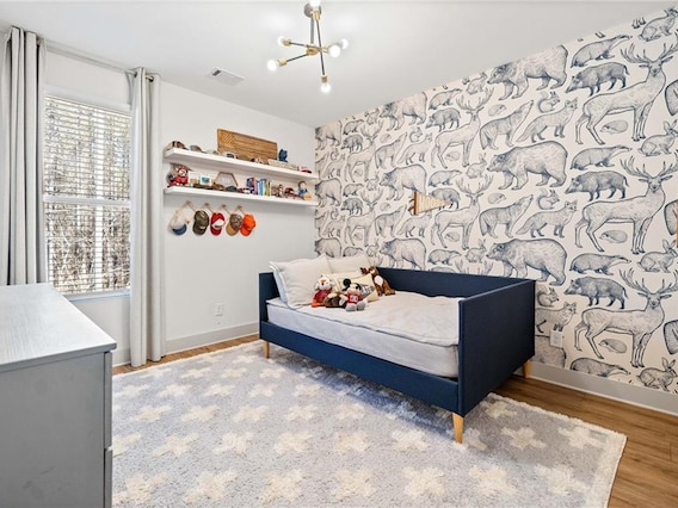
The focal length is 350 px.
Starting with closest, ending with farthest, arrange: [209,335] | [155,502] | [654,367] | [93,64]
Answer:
1. [155,502]
2. [654,367]
3. [93,64]
4. [209,335]

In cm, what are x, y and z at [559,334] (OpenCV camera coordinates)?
(157, 58, 255)

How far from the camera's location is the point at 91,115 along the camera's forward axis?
2675 millimetres

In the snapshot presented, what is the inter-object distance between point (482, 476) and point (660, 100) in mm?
2401

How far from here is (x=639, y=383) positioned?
7.43 feet

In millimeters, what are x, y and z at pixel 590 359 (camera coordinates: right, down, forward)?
(1706, 719, 2432)

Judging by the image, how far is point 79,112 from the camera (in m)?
2.62

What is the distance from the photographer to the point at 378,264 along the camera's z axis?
367cm

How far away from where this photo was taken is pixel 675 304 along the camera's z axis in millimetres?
2156

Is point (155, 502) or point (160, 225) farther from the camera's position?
point (160, 225)

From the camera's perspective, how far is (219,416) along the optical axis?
1.96 meters

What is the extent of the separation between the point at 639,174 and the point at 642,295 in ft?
2.48

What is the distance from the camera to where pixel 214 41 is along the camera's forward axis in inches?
93.0

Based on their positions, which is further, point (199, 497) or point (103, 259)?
point (103, 259)

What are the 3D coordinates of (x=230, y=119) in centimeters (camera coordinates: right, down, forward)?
(-110, -136, 348)

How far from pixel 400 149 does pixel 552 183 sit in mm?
1382

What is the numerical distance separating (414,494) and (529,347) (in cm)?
156

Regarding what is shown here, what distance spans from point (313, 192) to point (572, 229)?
8.99 feet

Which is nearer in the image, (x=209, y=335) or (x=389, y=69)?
(x=389, y=69)

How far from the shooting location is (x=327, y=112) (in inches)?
148

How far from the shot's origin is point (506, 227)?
2759mm

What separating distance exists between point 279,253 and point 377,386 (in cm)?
204

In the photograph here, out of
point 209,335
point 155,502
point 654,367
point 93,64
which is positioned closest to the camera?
point 155,502
